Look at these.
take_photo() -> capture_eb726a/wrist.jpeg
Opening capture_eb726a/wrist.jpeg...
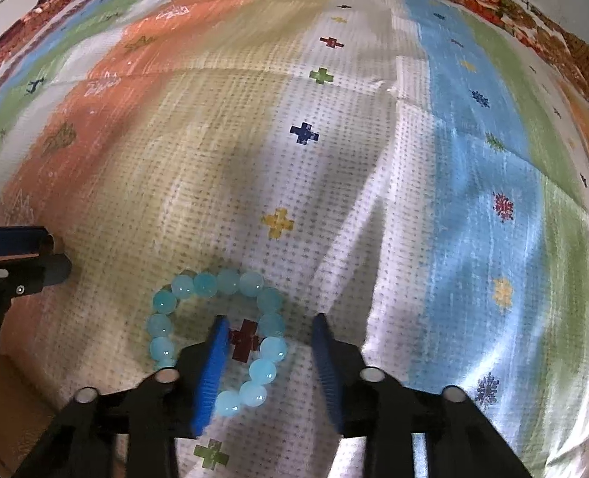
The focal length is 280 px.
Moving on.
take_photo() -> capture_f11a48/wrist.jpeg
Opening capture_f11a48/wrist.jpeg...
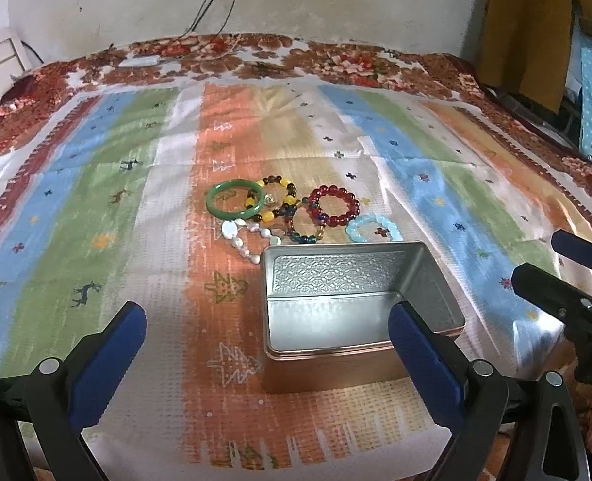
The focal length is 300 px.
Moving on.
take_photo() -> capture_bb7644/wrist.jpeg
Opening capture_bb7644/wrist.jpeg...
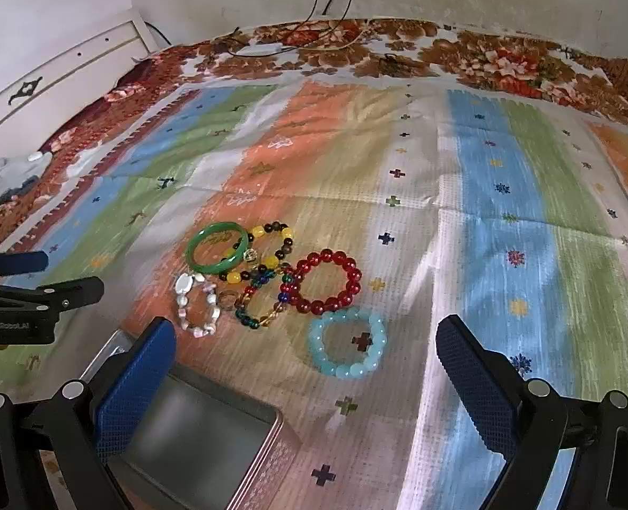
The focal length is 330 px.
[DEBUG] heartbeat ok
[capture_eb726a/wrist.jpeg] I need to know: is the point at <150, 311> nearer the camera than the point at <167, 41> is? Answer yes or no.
Yes
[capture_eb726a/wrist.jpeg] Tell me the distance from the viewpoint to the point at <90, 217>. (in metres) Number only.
0.131
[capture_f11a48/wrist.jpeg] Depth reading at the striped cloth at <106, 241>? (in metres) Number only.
0.287
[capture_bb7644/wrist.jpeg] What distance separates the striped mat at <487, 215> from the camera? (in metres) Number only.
0.335
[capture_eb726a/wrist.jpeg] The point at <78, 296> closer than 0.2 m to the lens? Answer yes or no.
Yes
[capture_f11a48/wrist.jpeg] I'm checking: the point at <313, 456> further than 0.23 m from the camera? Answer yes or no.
No
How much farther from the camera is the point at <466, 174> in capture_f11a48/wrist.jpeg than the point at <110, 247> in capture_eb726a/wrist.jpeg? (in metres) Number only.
0.392
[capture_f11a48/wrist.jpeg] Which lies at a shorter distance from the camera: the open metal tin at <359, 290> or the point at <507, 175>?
open metal tin at <359, 290>
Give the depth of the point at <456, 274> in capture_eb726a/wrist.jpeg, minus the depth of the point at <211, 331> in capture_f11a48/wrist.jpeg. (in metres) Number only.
-0.103
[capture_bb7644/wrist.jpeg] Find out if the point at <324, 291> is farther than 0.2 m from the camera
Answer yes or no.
Yes
